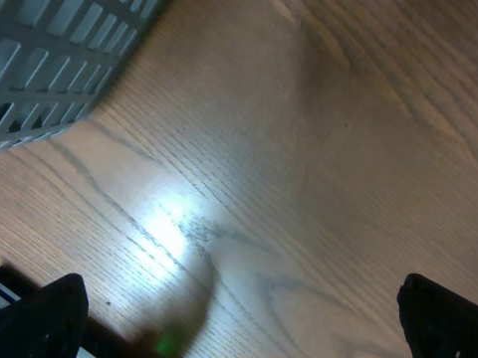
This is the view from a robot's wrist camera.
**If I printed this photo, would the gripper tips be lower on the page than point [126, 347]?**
No

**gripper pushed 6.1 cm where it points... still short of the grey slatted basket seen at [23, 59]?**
Yes

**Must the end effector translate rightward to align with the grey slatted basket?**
No

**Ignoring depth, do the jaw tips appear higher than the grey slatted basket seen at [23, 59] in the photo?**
No

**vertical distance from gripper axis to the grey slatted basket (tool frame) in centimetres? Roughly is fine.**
Up 6 cm

